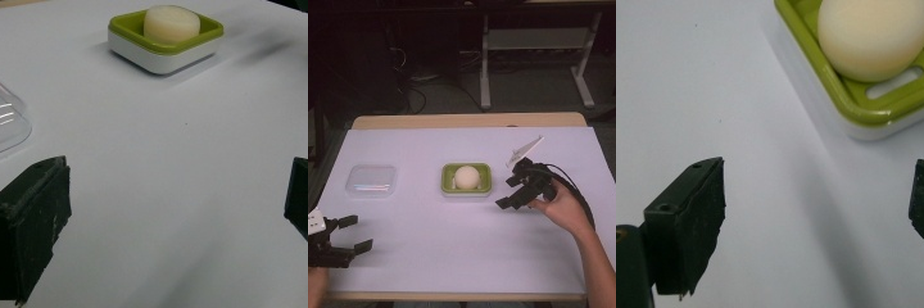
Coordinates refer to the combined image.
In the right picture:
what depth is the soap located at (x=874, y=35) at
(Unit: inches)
5.9
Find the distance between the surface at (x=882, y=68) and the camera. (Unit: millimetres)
160
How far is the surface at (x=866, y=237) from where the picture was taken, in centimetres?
15.6
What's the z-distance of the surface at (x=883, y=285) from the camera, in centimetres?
14.6
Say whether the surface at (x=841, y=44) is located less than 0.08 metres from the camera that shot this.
no
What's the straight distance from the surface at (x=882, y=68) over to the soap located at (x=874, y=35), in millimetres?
20
